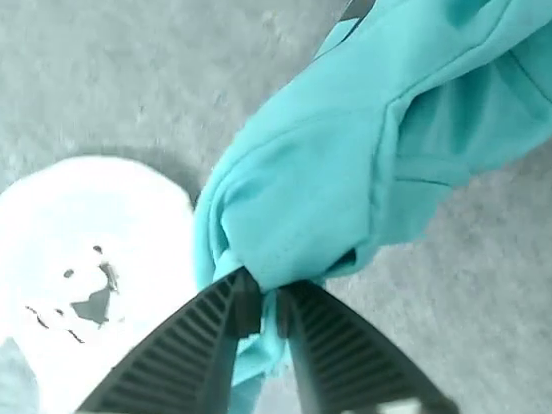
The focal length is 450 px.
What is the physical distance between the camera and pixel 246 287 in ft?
0.392

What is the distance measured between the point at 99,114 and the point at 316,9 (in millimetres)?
172

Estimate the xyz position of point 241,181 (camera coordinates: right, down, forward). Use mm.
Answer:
(-10, -7, 126)

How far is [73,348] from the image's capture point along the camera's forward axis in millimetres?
328

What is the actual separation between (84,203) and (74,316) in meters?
0.081

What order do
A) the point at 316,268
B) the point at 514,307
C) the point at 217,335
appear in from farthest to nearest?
the point at 514,307, the point at 316,268, the point at 217,335

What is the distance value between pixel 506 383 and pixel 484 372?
0.012 meters

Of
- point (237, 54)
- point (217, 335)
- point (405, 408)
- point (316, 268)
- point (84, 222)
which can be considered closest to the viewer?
point (405, 408)

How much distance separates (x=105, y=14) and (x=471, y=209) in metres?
0.275

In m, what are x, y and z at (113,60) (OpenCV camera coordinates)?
(-0.114, -0.103, 0.321)

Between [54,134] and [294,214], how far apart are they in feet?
0.945

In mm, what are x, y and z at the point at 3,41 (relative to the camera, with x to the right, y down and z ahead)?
(-213, -130, 361)

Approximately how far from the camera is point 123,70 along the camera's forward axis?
12.50 inches

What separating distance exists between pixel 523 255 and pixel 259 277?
17.2cm

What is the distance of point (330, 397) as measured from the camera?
86 mm

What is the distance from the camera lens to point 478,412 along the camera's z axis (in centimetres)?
25.0

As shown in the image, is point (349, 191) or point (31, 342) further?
point (31, 342)

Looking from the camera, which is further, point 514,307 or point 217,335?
point 514,307

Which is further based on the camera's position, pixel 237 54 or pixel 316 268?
pixel 237 54

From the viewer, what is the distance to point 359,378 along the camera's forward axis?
89 mm

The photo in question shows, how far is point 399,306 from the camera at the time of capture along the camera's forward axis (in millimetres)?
260

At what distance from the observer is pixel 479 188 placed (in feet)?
0.778

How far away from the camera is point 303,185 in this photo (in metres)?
0.121
